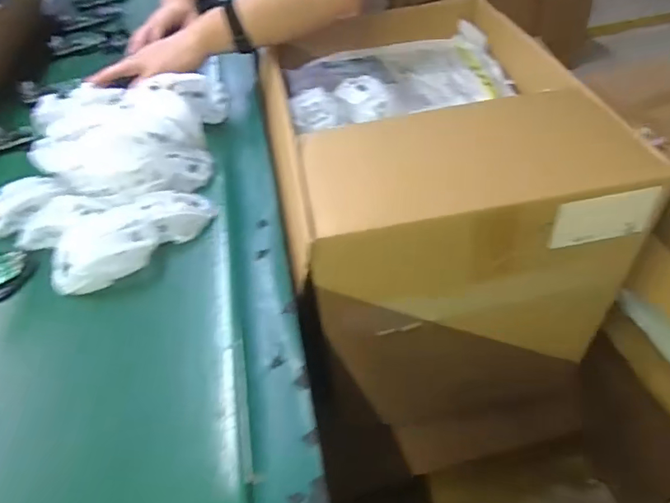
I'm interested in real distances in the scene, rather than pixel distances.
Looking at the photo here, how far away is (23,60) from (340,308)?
841 mm

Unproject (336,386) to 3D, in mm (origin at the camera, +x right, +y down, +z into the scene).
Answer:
(2, 191, 687)

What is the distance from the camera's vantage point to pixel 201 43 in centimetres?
70.7

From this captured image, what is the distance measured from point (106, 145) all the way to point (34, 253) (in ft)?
0.509

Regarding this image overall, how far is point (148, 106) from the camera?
2.108 feet

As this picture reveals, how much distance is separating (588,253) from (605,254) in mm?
20

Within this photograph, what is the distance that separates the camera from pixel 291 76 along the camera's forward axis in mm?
842

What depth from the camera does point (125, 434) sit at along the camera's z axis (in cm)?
55.7

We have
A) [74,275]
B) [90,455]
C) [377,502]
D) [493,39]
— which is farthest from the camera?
[377,502]

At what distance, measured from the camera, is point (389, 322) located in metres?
0.550

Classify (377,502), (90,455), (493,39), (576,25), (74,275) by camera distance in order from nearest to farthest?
(74,275) < (90,455) < (493,39) < (377,502) < (576,25)

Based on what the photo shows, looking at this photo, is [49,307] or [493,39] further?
[493,39]

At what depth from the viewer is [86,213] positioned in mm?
530

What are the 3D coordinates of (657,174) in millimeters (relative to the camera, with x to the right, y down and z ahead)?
(314, -75, 476)

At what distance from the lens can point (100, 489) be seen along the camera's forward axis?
0.523 m

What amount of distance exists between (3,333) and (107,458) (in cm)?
17.7

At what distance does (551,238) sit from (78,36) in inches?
40.95

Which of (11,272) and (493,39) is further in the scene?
(493,39)

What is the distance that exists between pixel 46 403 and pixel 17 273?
0.145 metres

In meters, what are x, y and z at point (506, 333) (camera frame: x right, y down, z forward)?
(0.213, 0.102, 0.607)

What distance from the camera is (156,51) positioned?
2.336 ft

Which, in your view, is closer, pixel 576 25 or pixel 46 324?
pixel 46 324

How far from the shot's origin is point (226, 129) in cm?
67.9
